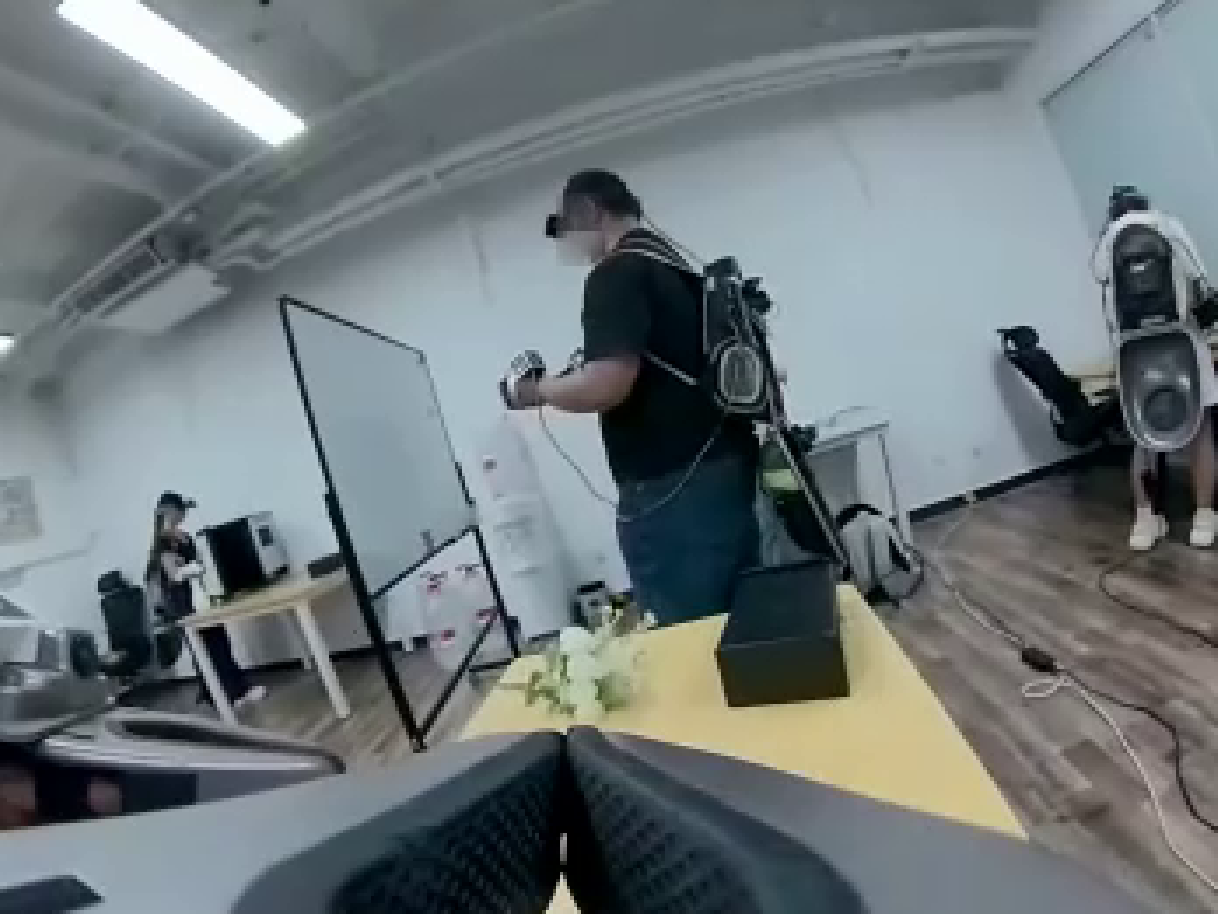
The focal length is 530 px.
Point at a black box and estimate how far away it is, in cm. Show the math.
Position in the image: (782, 635)
Endpoints: (722, 639), (841, 626)
Size in the image = sqrt((841 - 722)^2 + (639 - 626)^2) = 120 px
True size: about 14.2 cm
Depth = focal length * true size / size in the image = 530 * 14.2 / 120 = 62.7 cm
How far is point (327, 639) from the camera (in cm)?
372.3
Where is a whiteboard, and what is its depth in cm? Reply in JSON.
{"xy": [383, 481], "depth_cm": 183.5}
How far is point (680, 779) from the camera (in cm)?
8.3
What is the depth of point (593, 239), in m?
1.473
